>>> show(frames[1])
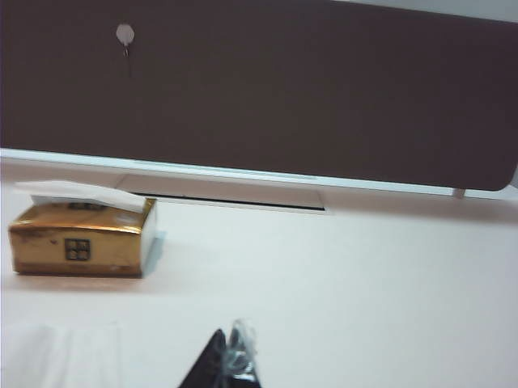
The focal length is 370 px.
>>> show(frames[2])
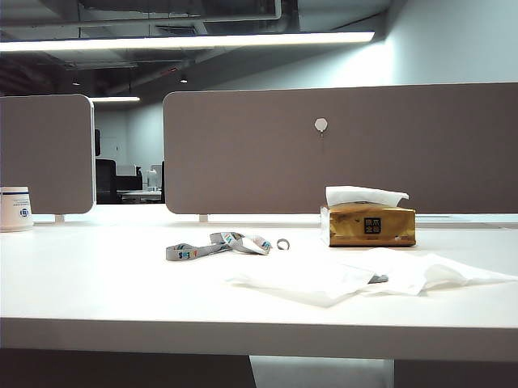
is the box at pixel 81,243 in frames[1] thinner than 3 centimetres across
No.

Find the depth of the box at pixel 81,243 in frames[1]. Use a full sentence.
Looking through the camera, the box at pixel 81,243 in frames[1] is about 39.8 centimetres away.

